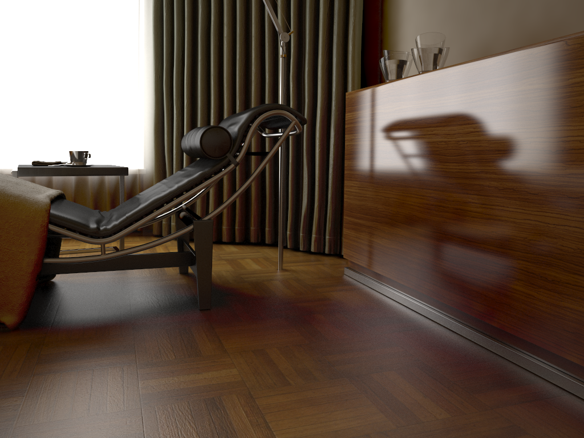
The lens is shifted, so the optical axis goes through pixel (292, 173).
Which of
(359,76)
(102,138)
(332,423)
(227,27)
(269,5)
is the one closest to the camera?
(332,423)

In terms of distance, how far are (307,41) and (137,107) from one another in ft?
4.48

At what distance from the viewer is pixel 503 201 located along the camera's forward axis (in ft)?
4.82

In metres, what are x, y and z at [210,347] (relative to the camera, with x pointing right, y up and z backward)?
(-0.25, -0.53, -1.54)

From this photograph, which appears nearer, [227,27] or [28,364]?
[28,364]

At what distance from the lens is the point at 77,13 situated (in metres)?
3.43

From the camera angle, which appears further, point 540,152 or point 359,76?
point 359,76

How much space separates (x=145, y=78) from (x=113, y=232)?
6.55 feet

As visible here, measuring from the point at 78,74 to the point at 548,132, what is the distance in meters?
3.07

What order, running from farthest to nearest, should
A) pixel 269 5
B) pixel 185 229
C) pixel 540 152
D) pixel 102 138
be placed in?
pixel 102 138 > pixel 269 5 > pixel 185 229 > pixel 540 152

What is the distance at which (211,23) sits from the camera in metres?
3.28

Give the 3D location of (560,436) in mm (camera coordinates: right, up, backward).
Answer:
(570, -557, -1069)

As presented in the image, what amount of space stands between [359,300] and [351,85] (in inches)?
51.5

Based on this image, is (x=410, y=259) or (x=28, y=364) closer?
(x=28, y=364)

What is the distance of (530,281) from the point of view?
1.37 m

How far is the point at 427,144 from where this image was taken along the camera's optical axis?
1.82 m

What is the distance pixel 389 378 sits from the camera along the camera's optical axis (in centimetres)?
134

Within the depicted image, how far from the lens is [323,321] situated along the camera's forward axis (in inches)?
70.5

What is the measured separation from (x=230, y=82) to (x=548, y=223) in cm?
233

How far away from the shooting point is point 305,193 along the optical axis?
3012mm

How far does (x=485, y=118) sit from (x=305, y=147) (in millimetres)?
1549

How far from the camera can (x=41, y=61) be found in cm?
335

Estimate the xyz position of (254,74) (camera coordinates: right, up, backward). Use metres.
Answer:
(-0.24, 0.63, -3.20)
